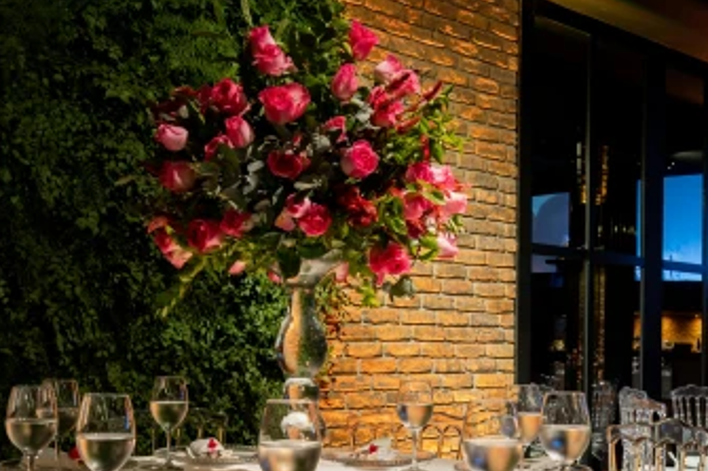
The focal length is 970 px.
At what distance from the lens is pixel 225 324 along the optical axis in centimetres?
399

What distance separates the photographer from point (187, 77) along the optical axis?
3.93 metres

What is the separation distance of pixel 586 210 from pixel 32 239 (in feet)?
12.6

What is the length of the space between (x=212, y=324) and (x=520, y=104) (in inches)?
99.9

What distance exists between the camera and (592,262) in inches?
245

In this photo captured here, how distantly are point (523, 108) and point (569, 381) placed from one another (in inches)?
67.1

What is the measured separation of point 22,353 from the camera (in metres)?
3.29

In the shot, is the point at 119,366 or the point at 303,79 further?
the point at 119,366

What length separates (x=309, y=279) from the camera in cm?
218

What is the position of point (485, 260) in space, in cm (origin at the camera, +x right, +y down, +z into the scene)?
(71, 15, 534)

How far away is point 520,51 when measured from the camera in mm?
5748

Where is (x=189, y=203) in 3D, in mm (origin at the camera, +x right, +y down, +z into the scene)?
(-362, -67, 2136)

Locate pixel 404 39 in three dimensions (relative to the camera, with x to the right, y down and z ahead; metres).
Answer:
(0.25, -0.97, 5.05)

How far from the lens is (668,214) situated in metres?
6.98

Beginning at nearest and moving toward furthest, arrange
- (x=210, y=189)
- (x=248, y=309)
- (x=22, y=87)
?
(x=210, y=189) → (x=22, y=87) → (x=248, y=309)

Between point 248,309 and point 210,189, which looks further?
point 248,309

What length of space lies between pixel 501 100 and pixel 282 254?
3.69 metres

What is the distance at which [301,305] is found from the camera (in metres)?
2.19

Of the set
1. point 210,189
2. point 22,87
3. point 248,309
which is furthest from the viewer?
point 248,309

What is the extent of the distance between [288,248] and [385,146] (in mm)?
304

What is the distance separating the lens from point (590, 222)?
20.4 ft

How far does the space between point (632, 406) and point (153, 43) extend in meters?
2.50
